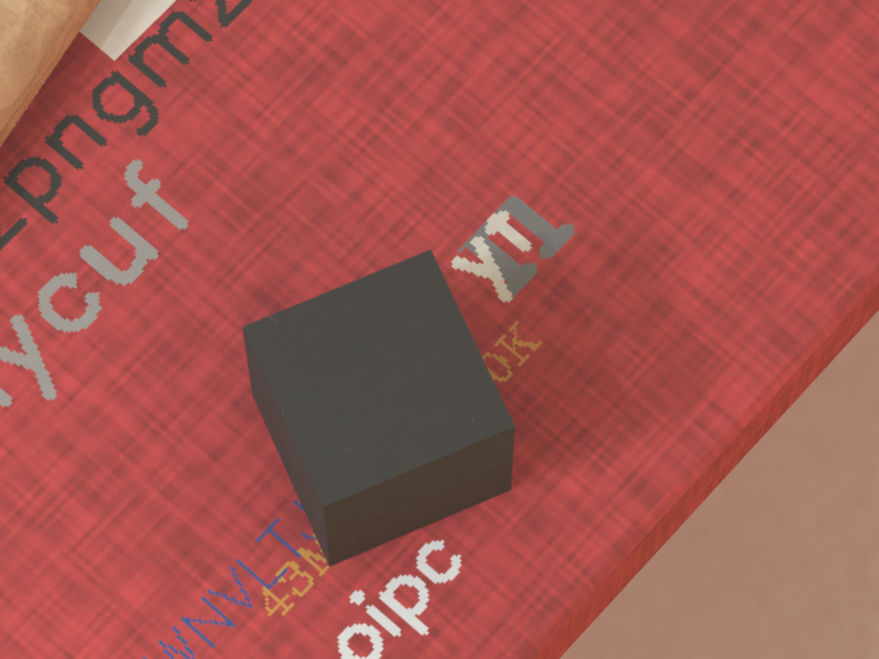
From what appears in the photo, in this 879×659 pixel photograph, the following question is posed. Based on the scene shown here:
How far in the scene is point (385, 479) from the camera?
701mm

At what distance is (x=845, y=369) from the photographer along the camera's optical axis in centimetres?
142.3

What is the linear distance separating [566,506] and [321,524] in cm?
5.5

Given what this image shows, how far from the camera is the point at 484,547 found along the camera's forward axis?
73.8 cm

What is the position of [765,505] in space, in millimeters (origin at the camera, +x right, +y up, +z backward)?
(127, -69, -1403)

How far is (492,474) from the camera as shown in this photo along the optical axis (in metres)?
0.727

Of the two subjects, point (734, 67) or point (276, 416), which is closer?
point (276, 416)

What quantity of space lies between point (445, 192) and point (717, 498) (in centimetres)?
65.4

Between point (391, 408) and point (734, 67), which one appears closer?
point (391, 408)

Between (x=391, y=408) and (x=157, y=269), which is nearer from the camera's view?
(x=391, y=408)

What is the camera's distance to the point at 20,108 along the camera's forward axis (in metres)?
0.757

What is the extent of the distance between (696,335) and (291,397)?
96 mm

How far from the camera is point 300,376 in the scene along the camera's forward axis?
708 millimetres

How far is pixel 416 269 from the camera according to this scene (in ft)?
2.348

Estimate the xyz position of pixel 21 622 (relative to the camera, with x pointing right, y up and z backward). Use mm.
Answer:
(-85, -60, -733)

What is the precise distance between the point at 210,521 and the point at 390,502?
1.79 inches

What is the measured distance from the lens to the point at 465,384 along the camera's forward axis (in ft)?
2.321

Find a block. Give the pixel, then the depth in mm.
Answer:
(380, 407), 706 mm
